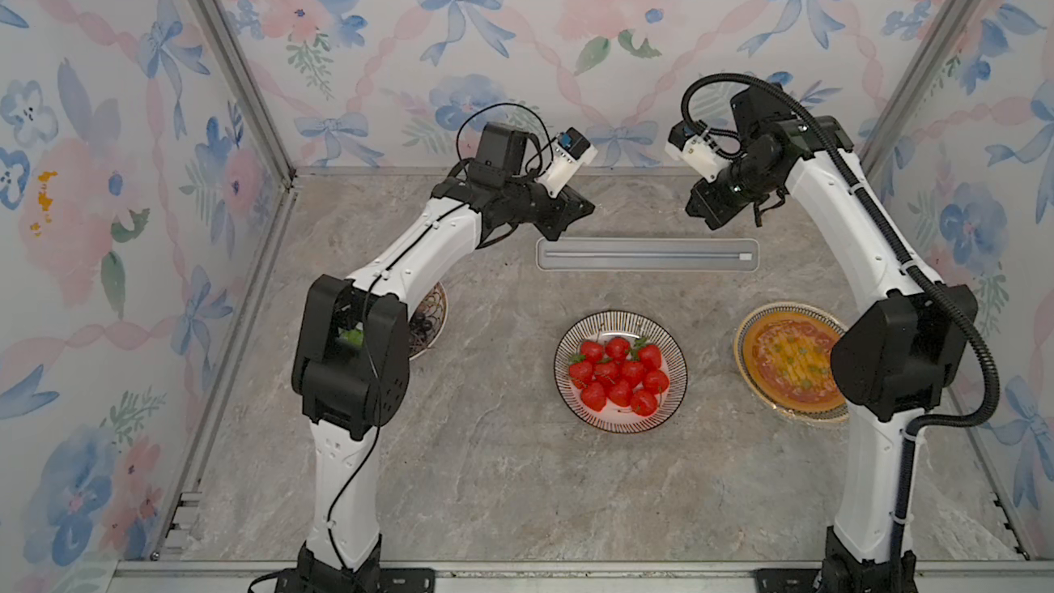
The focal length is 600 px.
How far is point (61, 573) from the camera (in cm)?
69.5
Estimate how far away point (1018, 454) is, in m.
0.866
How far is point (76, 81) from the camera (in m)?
0.702
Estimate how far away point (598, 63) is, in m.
1.080
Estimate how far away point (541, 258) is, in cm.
96.5
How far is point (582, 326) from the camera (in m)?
0.975
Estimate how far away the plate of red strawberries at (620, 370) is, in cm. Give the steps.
Actual size ≈ 19.2 cm
Opposite edges: (575, 325), (665, 415)
Size in pixels = √((665 − 575)² + (415 − 325)²) = 127 px
Distance from the camera = focal length × actual size ÷ size in pixels = 600 × 19.2 ÷ 127 = 90.7 cm
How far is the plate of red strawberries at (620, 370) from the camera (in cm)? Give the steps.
Actual size ≈ 20.2 cm
Opposite edges: (575, 415), (665, 325)
Size in pixels = √((665 − 575)² + (415 − 325)²) = 127 px
Distance from the camera = focal length × actual size ÷ size in pixels = 600 × 20.2 ÷ 127 = 95.4 cm
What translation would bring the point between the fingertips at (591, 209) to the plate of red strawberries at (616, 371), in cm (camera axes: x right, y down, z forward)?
3.9, 24.7, 0.7
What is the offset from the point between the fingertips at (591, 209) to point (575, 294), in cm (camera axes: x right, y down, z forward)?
-1.5, 14.3, 13.8
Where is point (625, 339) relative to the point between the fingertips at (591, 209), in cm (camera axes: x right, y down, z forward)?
5.8, 20.5, 4.7
